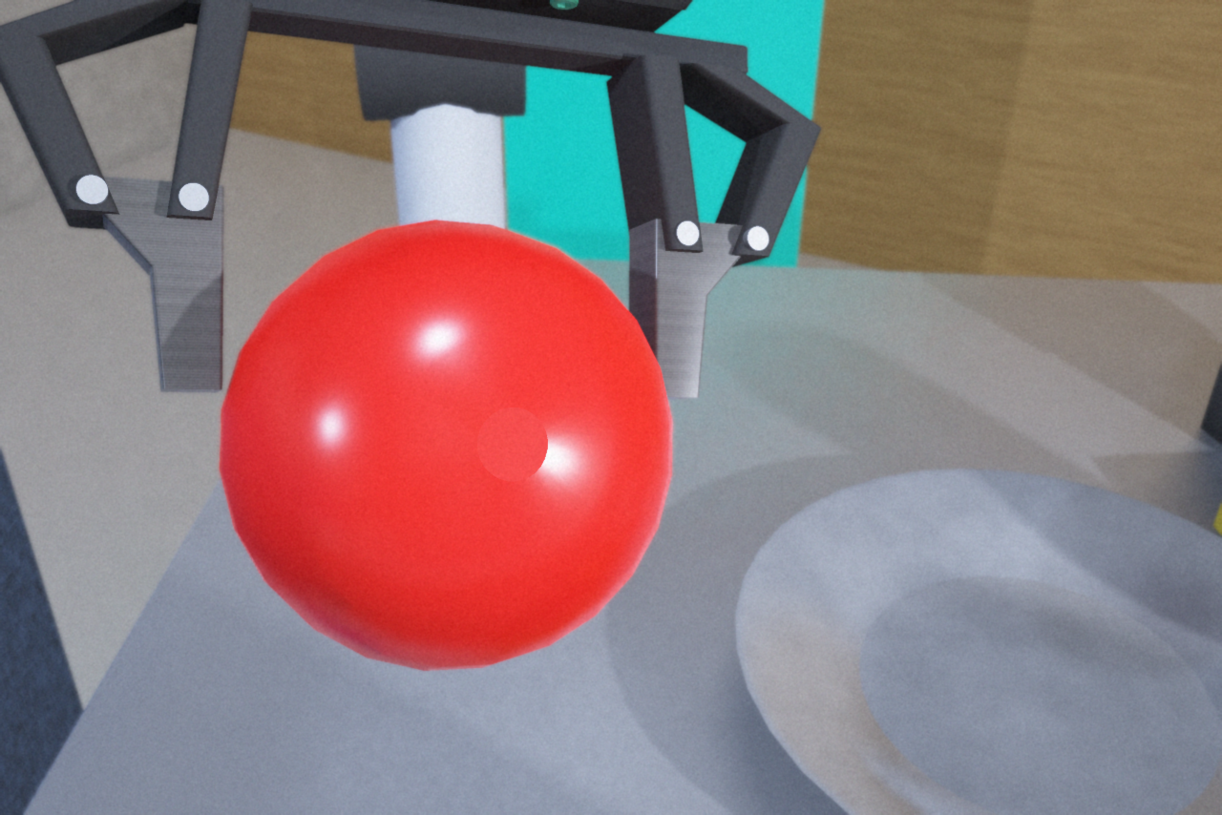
| the point at [190, 673] ↔ the point at [287, 103] distance (millimeters) | 3319 |
| farther one between the point at [1171, 496] and the point at [588, 307] | point at [1171, 496] |
| point-to-point distance the point at [588, 307]–the point at [511, 517] (millimeters) | 37 |
